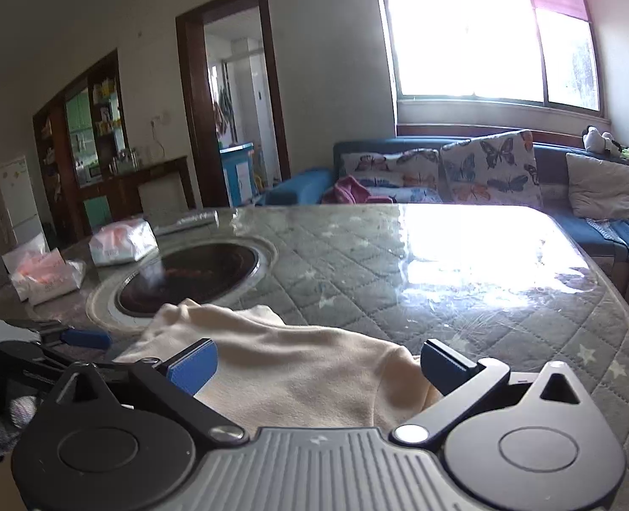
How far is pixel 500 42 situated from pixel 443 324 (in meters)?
2.957

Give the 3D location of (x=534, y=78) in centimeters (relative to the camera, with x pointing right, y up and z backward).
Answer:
(193.1, 158.3, -194.9)

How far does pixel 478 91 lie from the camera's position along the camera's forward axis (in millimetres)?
2203

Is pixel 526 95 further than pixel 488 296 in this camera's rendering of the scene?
Yes

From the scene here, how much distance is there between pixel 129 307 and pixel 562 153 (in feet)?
7.380

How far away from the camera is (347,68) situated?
1850 mm

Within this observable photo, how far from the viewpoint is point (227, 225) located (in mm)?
655

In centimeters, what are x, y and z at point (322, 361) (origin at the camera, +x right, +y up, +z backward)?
(0.6, -7.5, -21.3)

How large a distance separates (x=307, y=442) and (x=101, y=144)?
13.007 feet

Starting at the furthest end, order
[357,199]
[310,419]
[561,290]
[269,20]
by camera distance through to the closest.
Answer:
[269,20], [357,199], [561,290], [310,419]

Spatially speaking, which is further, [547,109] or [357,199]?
[547,109]

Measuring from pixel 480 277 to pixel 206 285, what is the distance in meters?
0.355

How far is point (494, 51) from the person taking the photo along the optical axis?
1.986m

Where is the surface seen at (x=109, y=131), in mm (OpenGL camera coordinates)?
(-2330, 1431, -2839)

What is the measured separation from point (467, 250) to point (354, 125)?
1818mm

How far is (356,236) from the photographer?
1.640ft

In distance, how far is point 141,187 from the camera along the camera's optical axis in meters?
2.546

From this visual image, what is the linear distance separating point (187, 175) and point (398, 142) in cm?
177.7

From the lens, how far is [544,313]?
0.837 feet

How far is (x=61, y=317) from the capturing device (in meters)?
0.367

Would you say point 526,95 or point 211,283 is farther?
point 526,95

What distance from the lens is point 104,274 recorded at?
501 millimetres

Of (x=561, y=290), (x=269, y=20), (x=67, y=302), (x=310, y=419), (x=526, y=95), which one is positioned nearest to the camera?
(x=310, y=419)
